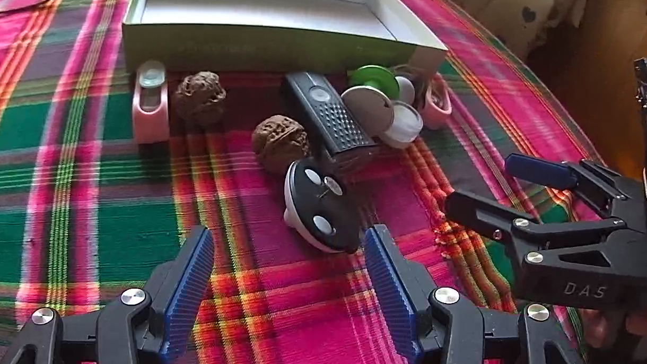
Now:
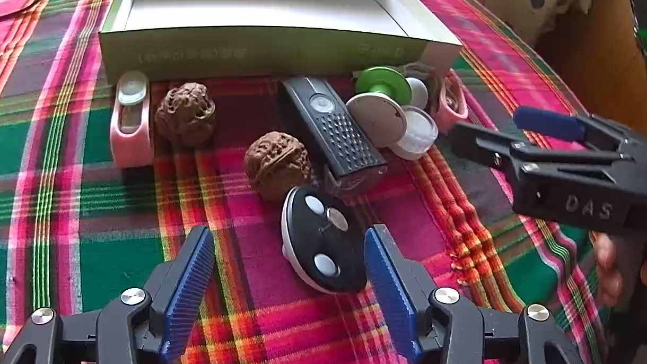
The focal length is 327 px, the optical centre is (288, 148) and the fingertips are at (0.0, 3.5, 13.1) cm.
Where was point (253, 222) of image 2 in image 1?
[258, 193]
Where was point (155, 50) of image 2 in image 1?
[171, 43]
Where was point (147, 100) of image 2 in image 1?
[165, 85]
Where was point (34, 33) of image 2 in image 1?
[51, 25]
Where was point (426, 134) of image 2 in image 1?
[412, 124]
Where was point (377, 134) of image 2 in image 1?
[369, 123]
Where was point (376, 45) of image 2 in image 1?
[370, 48]
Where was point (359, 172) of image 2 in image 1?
[352, 151]
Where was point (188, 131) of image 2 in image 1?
[202, 112]
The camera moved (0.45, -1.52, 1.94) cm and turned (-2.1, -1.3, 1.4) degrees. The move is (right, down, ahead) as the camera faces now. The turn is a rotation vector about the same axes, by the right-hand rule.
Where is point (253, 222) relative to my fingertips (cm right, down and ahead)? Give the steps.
In image 1: (258, 193)
Lens distortion: small
Without the rotation = (258, 193) rotated by (2.1, 1.3, -1.4) degrees = (267, 181)
Shift in y = 181 - 222 = -41 px
Pixels from centre = 181 - 148 = 33 px
Depth = (focal length · move down - pixels from centre · move ahead) / shift = (327 · (-1.52) - 33 · 1.94) / (-41) = (-497.04 - 64.02) / (-41) = -561.06 / (-41) = 13.7 cm
Right of the camera = (x - centre x) · depth / focal length = (253 - 288) · 13.7 / 327 = -1.5 cm
Down from the camera = (y - centre y) · depth / focal length = (222 - 148) · 13.7 / 327 = 3.1 cm
Offset = (right, down, depth) - fingertips = (-1.5, 3.1, 13.7) - (0.0, 3.5, 13.1) = (-1.5, -0.4, 0.6) cm
Would the fingertips close on that exact spot? maybe
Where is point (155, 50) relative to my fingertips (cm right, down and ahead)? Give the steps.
In image 1: (171, 43)
Lens distortion: too large to triangulate
Depth ≈ 15.8 cm
Right of the camera ≈ -7.1 cm
Down from the camera ≈ -5.2 cm
Offset = (right, down, depth) - fingertips = (-7.1, -5.2, 15.8) - (0.0, 3.5, 13.1) = (-7.1, -8.7, 2.7) cm
Would the fingertips close on that exact spot? no
